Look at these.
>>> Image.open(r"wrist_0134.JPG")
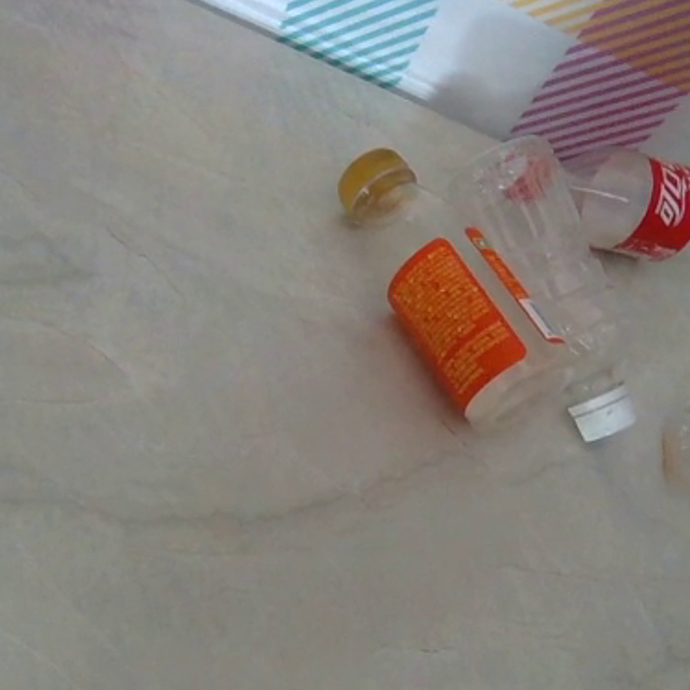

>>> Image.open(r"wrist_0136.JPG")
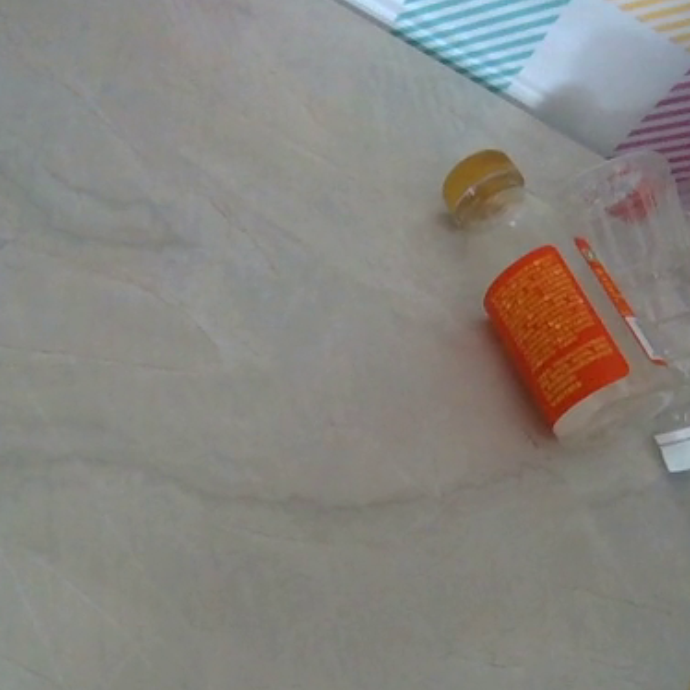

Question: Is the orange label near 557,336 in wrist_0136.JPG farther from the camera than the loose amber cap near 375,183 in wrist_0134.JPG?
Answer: No.

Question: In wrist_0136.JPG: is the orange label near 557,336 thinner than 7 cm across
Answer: Yes.

